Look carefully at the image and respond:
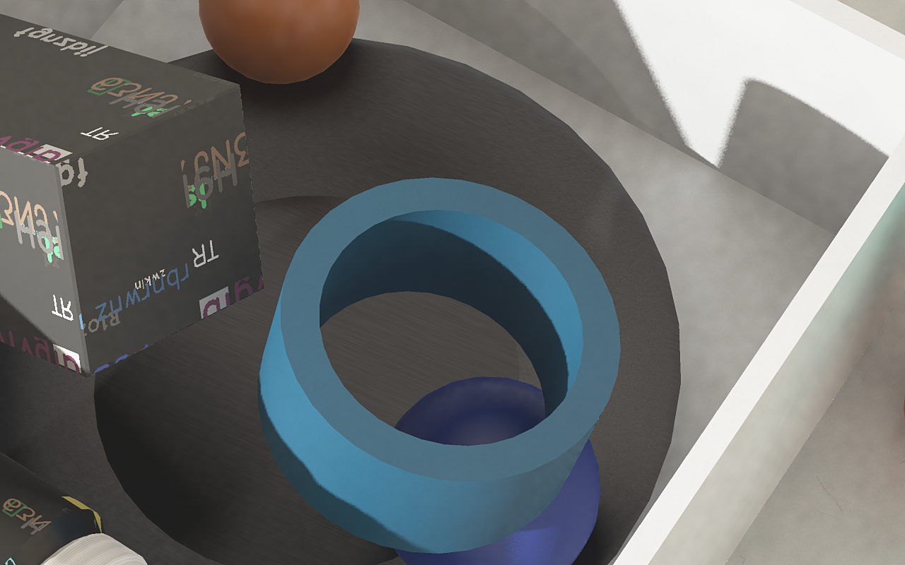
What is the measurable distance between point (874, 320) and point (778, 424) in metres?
0.085

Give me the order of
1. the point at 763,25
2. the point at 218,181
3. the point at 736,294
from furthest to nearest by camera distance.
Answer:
the point at 736,294
the point at 763,25
the point at 218,181

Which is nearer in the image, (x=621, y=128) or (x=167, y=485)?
(x=167, y=485)

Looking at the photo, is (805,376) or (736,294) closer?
(805,376)

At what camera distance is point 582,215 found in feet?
2.992

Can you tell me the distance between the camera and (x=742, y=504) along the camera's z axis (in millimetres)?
842

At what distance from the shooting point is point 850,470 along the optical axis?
0.890 metres

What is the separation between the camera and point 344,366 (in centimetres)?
90.2

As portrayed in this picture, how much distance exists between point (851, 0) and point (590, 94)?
10.5cm

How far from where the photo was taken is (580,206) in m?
0.913

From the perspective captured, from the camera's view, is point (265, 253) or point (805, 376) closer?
point (805, 376)

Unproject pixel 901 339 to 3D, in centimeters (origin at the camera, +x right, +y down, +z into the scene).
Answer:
(15.0, 1.9, 91.2)

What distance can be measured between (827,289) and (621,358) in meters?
0.117

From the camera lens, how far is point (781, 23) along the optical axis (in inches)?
33.30

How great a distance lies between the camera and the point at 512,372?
2.954 feet

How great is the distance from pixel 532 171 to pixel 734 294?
80mm

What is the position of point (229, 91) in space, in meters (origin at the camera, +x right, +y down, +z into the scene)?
(-0.065, -0.055, 0.788)

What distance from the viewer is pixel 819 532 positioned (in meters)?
0.879

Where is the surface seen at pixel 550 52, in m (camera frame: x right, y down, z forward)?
(0.034, -0.080, 0.944)

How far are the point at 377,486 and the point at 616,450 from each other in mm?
138

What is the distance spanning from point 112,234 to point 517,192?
194 millimetres

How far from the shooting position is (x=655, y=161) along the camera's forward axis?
3.093ft

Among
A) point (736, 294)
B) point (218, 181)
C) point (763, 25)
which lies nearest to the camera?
point (218, 181)
